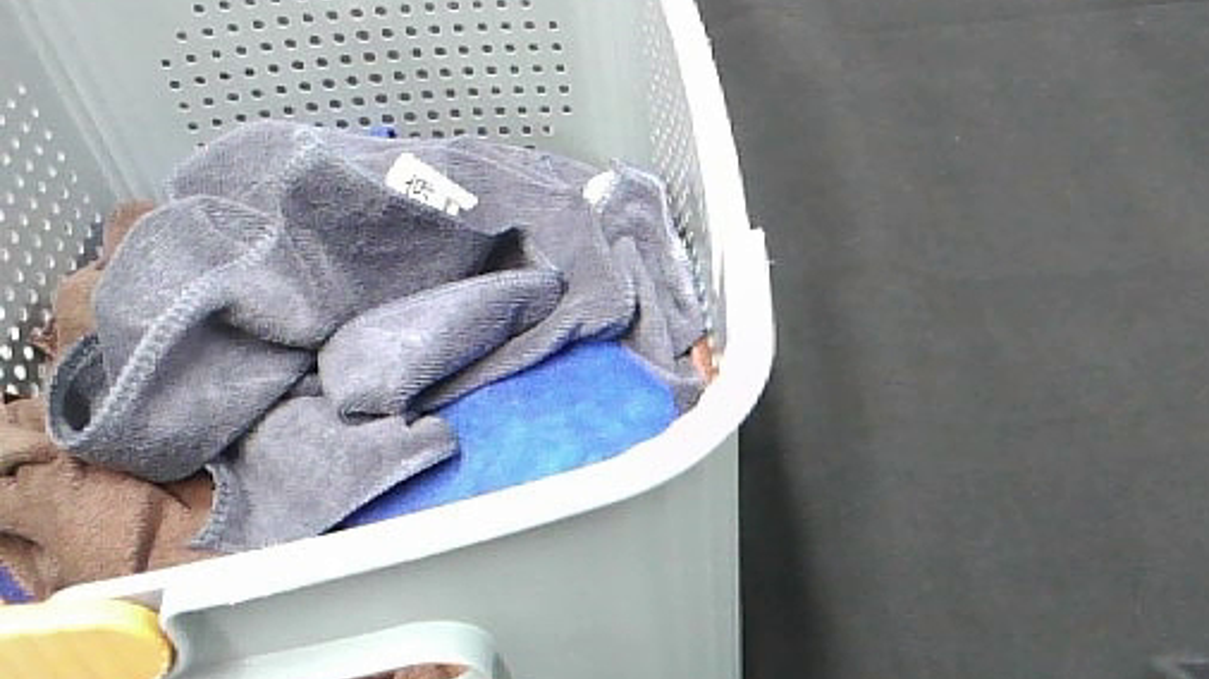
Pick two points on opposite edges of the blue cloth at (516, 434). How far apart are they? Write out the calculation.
True span ≈ 10.6 cm
Edge pixels: (369, 502), (652, 373)
Apparent span = √((652 − 369)² + (502 − 373)²) = 311 px
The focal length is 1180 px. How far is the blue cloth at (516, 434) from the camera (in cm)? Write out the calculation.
Distance from the camera = focal length × true span / apparent span = 1180 × 10.6 / 311 = 40.2 cm
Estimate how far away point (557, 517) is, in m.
0.216
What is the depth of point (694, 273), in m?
0.452
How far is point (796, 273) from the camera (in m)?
0.547
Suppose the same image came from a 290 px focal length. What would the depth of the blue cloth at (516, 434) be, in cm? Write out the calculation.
Distance from the camera = focal length × true span / apparent span = 290 × 10.6 / 311 = 9.9 cm
